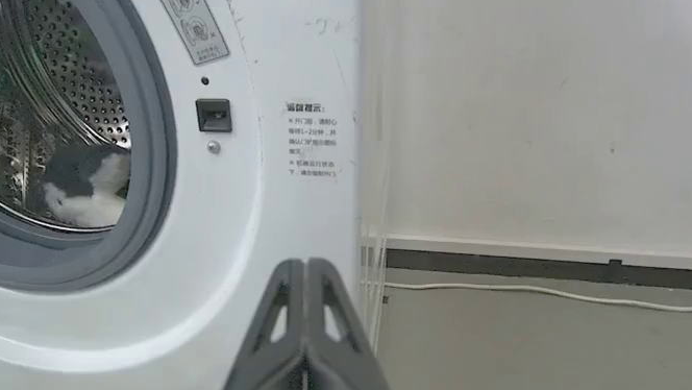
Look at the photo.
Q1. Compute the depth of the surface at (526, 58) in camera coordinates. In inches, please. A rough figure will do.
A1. Roughly 31in.

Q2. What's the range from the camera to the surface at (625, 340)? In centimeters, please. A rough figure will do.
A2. I'd say 81cm.

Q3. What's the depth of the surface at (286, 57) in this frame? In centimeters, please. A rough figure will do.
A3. 29cm from the camera.

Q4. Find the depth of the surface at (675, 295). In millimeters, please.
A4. The surface at (675, 295) sits about 891mm away.

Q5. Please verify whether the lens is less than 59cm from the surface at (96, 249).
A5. Yes

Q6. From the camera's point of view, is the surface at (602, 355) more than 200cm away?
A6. No

